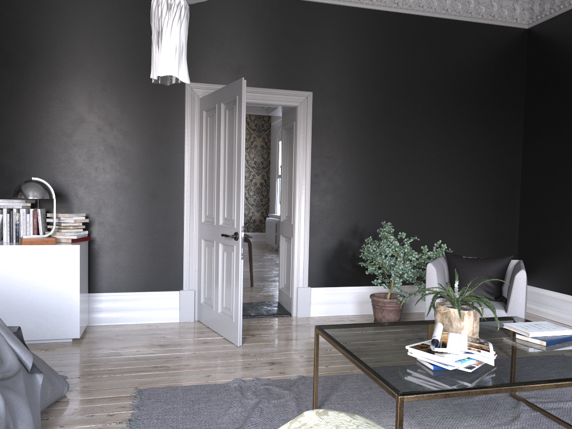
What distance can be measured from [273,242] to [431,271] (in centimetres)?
842

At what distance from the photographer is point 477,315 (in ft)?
8.73

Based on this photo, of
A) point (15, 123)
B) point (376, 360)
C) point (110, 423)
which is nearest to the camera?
point (376, 360)

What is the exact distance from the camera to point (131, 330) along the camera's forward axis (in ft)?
16.1

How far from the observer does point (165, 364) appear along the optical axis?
3926 millimetres

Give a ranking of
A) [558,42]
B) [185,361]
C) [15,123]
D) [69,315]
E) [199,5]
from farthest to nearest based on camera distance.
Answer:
[558,42], [199,5], [15,123], [69,315], [185,361]

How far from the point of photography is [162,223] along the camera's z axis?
5.21 m

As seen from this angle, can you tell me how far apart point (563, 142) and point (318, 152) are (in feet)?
9.17

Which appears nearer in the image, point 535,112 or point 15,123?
point 15,123

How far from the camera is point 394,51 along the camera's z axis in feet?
18.9

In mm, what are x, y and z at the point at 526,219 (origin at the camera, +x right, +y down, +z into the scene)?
(3004, -64, 6188)

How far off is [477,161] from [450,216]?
2.52 ft

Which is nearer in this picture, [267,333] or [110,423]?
[110,423]

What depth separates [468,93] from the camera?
6.04 m

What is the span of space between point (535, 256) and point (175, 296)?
4308 millimetres

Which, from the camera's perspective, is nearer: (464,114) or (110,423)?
(110,423)

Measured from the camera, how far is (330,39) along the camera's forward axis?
18.2 ft

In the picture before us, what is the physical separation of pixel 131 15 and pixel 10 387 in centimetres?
386

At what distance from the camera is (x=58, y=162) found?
16.2 feet

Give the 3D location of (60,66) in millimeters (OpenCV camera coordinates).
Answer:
(-2227, -1554, 4882)

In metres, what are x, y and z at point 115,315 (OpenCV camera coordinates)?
(-1.75, 0.94, 5.11)

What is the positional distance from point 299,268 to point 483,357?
3466 mm

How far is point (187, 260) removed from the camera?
208 inches
